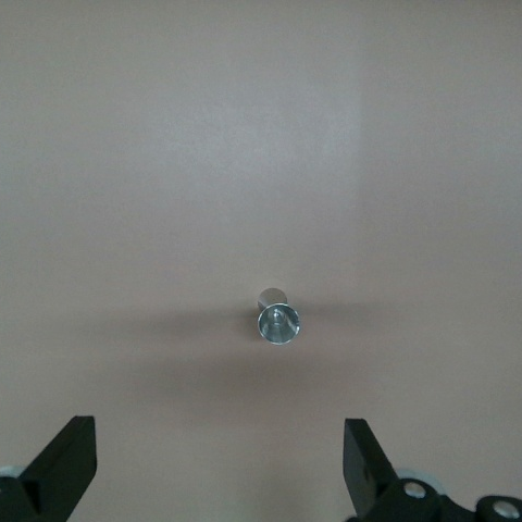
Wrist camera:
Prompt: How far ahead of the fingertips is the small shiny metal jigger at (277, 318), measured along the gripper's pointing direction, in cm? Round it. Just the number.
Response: 32

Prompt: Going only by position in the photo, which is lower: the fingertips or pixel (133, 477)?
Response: pixel (133, 477)

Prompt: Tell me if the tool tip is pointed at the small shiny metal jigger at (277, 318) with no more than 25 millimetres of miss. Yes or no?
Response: no

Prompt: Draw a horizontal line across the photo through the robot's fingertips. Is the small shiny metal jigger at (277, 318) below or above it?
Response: above

